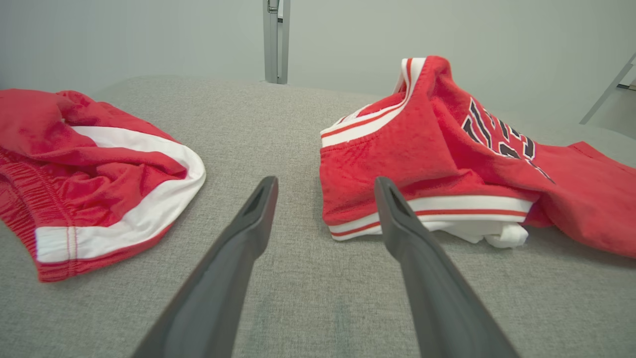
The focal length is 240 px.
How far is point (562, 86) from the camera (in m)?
0.629
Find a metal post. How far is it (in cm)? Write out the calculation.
Position in the image: (272, 40)
Edge pixels: (263, 41), (288, 42)
Size in pixels = sqrt((288 - 263)**2 + (42 - 41)**2) = 25 px
True size ~ 6.2 cm
Depth = focal length * true size / size in pixels = 240 * 6.2 / 25 = 59.5 cm
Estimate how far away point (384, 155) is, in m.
0.149
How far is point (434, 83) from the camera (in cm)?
15.3
